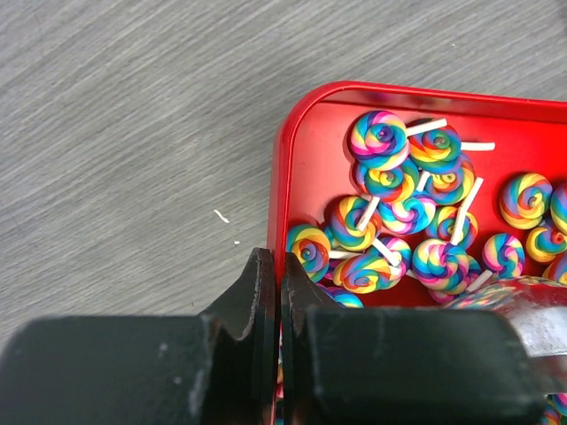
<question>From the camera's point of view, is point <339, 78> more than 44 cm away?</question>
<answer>no</answer>
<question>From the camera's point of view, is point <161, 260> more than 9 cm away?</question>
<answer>yes</answer>
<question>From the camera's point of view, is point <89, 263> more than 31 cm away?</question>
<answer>no</answer>
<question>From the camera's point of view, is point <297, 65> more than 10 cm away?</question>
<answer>yes</answer>
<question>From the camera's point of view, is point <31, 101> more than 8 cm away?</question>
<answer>yes</answer>
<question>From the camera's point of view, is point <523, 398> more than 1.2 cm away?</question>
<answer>yes</answer>
